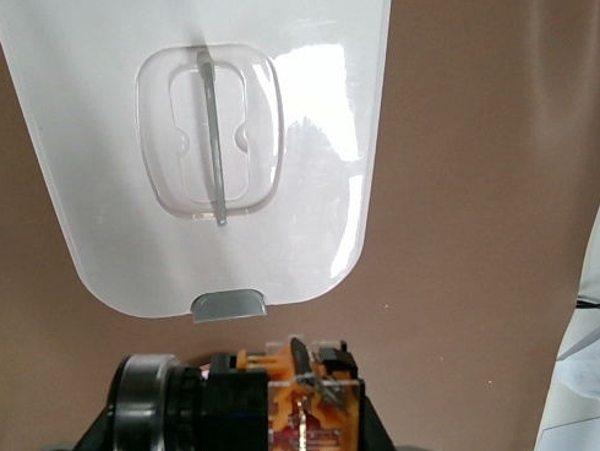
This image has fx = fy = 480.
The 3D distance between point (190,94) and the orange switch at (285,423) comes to 9.5 inches.
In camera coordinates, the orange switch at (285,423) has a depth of 4.7 inches.
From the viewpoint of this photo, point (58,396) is 25.0 inches away.
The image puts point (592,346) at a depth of 31.6 inches.
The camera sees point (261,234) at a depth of 14.9 inches.
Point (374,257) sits 24.0 inches from the camera.
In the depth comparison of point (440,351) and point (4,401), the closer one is point (4,401).
